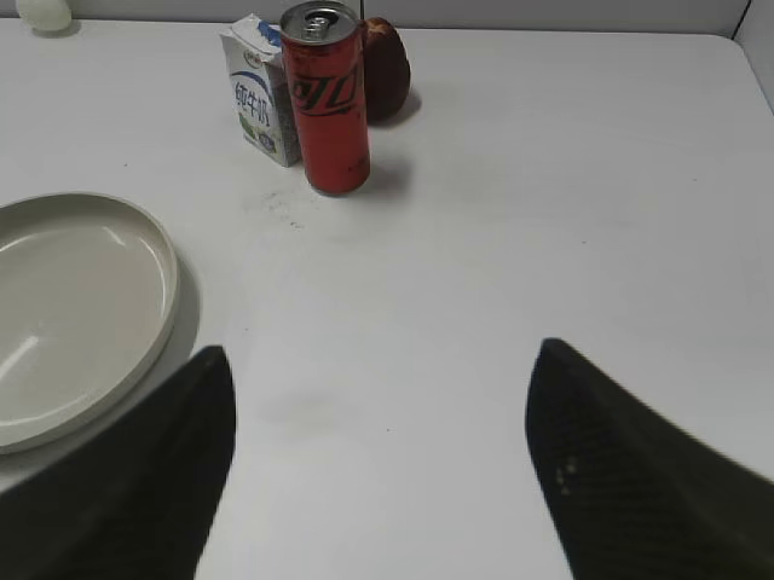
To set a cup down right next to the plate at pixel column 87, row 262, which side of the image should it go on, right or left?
left
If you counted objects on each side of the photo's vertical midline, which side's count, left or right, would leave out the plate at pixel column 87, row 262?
right
